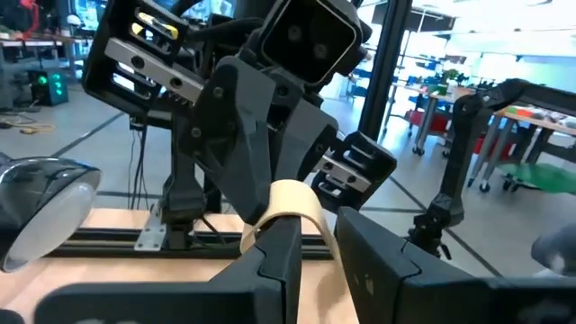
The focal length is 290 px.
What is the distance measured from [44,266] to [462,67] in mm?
5771

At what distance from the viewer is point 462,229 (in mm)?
2670

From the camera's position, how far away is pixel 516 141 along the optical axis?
3576 millimetres

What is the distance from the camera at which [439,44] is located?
501.4cm

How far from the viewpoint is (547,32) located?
13.874 ft

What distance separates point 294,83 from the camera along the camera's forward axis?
0.174m

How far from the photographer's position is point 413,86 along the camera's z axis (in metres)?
4.511

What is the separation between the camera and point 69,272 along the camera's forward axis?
53.1 centimetres

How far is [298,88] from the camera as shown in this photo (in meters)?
0.173

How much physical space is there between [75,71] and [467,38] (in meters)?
6.472

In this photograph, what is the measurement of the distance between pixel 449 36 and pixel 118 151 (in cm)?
539.2

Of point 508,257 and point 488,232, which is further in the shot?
point 488,232

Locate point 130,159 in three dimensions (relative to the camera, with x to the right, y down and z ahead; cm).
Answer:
(-161.8, -5.6, 292.4)

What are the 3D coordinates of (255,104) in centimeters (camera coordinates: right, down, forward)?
(-1.7, -3.0, 14.3)

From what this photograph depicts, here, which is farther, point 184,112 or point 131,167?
point 131,167

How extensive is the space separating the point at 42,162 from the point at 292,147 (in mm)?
306

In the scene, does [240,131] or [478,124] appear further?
[478,124]
